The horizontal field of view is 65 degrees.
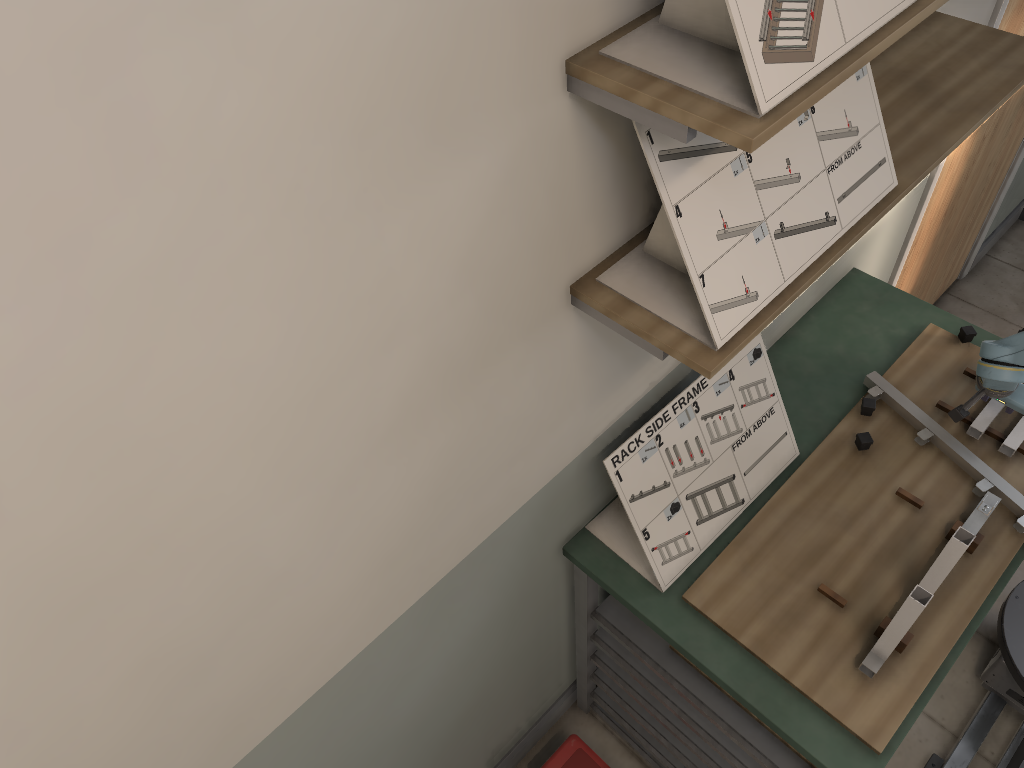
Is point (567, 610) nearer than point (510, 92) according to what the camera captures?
No

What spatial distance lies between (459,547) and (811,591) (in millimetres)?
648

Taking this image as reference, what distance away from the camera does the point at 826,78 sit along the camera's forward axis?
2.486 ft

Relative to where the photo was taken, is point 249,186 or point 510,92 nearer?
point 249,186

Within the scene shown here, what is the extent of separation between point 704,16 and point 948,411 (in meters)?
1.167

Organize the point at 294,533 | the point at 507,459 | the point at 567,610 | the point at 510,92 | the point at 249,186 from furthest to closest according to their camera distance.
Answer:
the point at 567,610 → the point at 507,459 → the point at 294,533 → the point at 510,92 → the point at 249,186

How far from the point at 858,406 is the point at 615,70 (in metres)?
1.127

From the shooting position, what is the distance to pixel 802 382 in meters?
1.734

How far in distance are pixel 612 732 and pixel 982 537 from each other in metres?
1.107

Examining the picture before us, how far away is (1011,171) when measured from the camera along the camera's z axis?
8.937 ft

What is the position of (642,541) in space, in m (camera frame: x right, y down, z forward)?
(0.226, 0.273, 1.394)

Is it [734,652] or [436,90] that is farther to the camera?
[734,652]

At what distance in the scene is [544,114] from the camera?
83.7 cm

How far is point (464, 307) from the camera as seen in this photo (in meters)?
0.912

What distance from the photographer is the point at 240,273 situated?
66.5cm

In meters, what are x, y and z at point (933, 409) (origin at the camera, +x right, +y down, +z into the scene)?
(0.864, 0.052, 1.650)

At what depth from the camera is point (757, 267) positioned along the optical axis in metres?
0.977

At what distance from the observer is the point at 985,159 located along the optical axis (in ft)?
7.863

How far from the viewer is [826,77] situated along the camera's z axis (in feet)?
2.490

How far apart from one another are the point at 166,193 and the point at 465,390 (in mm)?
486

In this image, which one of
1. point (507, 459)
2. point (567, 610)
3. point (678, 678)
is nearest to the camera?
point (507, 459)

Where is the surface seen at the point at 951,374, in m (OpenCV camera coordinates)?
(0.931, -0.020, 1.705)

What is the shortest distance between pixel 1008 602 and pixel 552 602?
47.84 inches
